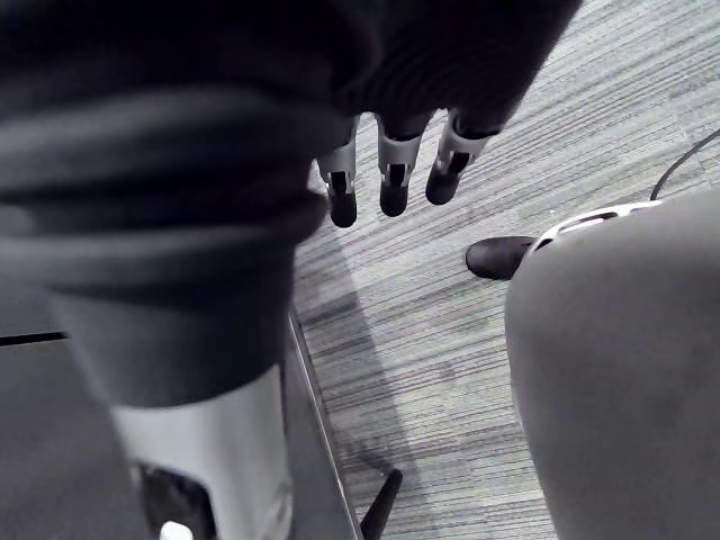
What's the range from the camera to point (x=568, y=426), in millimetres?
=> 157 mm or so.
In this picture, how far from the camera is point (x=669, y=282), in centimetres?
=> The depth is 12.8 cm.
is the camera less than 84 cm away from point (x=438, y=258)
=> yes
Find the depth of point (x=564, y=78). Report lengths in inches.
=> Approximately 21.3 in.
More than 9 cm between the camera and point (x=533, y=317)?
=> yes
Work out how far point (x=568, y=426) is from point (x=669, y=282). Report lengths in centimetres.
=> Roughly 7.5 cm.
